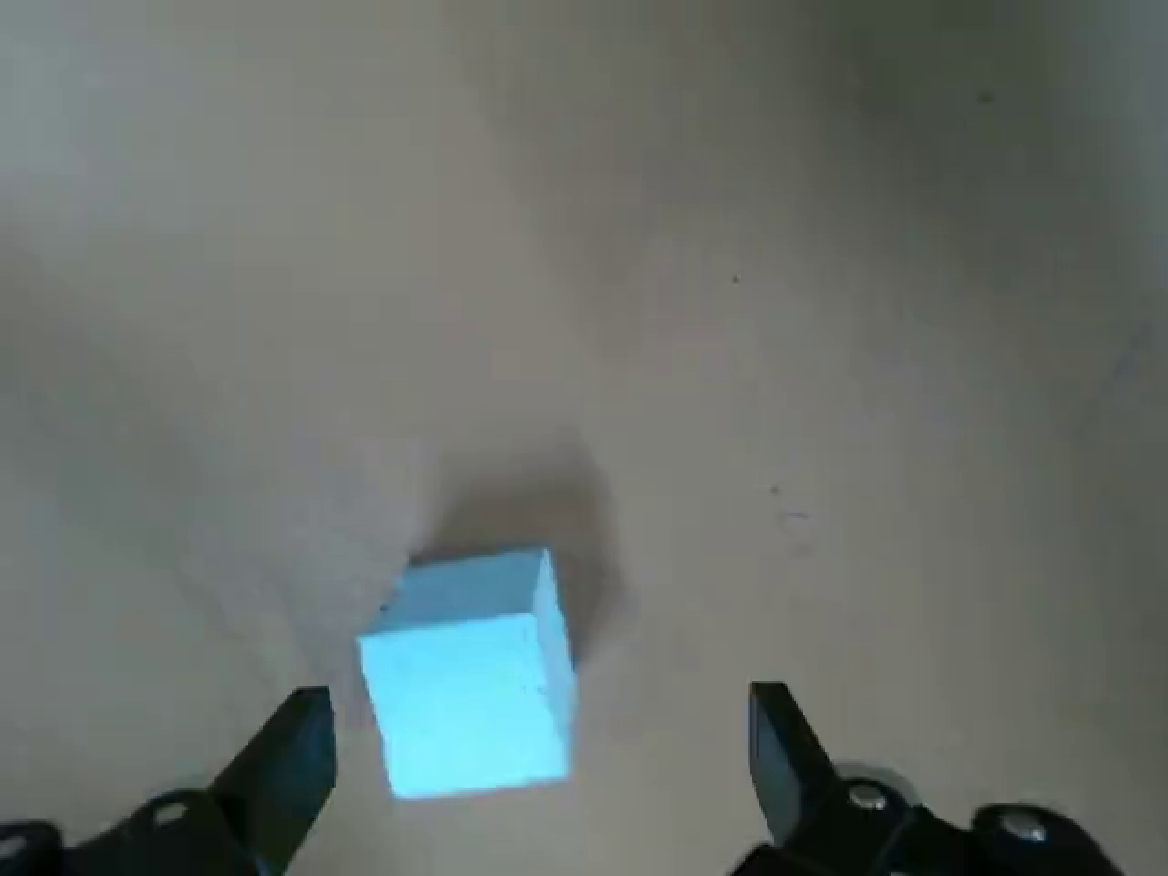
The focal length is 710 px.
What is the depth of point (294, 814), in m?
0.12
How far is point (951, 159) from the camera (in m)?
0.25
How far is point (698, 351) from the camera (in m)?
0.26
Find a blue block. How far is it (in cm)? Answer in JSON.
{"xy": [468, 656], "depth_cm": 22.7}
